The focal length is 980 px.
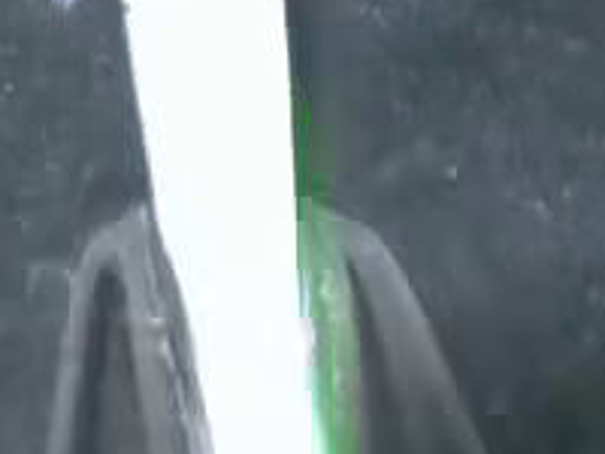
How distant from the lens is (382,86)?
0.128 m

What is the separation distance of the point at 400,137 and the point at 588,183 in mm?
25

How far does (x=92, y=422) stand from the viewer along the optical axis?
0.116 m

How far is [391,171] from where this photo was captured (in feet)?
0.420

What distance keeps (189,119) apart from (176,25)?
0.012m

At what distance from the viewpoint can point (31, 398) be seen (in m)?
0.118

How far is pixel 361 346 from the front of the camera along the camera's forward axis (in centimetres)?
10.7

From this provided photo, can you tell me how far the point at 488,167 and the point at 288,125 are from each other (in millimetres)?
27

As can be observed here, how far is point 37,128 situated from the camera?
119 millimetres

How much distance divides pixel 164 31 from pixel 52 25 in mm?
14

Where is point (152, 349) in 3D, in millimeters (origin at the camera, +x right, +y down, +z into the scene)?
(-17, 14, 110)

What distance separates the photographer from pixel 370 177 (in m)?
0.128

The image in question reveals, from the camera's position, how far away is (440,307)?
12.9 centimetres

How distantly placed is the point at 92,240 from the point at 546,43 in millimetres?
63

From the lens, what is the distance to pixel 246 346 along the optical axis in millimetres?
109

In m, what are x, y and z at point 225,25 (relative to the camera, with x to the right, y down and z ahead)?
(-0.010, -0.025, 0.123)

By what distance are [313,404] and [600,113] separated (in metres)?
0.056

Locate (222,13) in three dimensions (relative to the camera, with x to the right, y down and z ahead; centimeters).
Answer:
(-1.0, -2.6, 12.3)
